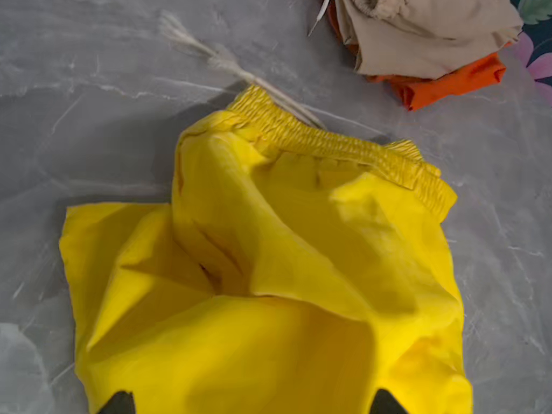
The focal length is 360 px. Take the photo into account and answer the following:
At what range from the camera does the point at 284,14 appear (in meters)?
0.421

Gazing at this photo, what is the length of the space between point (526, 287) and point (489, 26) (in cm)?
29.6

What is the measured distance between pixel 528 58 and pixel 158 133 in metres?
0.647

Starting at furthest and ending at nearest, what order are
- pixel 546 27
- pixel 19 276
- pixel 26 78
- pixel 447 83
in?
1. pixel 546 27
2. pixel 447 83
3. pixel 26 78
4. pixel 19 276

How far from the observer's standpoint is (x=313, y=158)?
325 mm

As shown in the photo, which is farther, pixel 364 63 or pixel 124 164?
pixel 364 63

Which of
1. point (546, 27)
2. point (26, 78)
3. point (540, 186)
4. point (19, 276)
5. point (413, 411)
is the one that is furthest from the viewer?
point (546, 27)

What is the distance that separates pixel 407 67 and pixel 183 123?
262 mm

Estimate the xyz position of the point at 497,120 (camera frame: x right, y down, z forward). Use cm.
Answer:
(30.4, -11.2, 51.8)

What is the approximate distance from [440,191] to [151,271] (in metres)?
0.268

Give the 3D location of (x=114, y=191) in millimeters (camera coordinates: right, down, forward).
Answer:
(-135, -12, 293)

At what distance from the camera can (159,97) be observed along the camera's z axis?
0.331 metres

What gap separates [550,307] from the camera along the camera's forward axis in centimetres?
45.5

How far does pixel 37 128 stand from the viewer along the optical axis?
28.2 centimetres

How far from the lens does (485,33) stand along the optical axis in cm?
45.5

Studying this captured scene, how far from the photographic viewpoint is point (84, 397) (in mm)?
247

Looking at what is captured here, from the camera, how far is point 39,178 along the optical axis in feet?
0.896

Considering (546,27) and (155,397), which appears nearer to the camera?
(155,397)

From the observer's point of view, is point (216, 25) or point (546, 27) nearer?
point (216, 25)

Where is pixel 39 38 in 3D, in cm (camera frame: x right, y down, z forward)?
(-20.7, -13.8, 30.3)

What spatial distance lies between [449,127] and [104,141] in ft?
1.347

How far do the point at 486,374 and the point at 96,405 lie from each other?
374 millimetres

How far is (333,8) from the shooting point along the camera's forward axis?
0.425m
